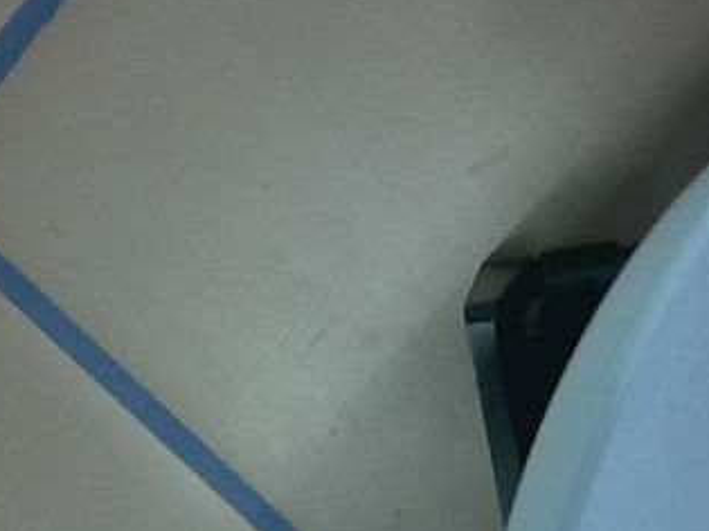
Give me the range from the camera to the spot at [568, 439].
15.9 centimeters
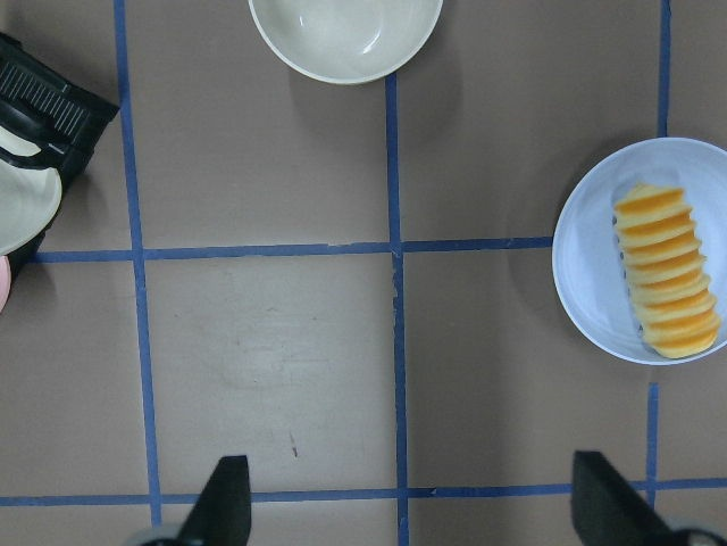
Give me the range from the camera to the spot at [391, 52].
43.9 centimeters
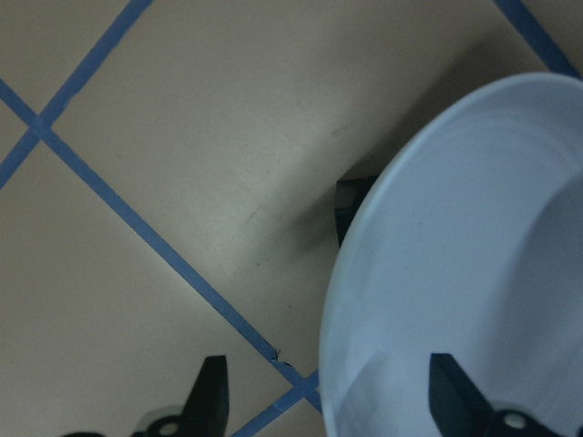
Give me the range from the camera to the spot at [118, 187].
25.9 centimeters
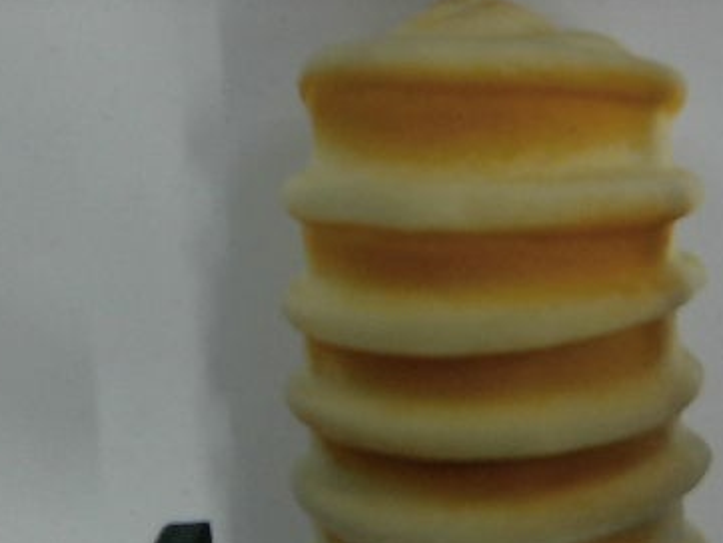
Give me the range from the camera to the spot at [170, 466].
17.9 centimeters
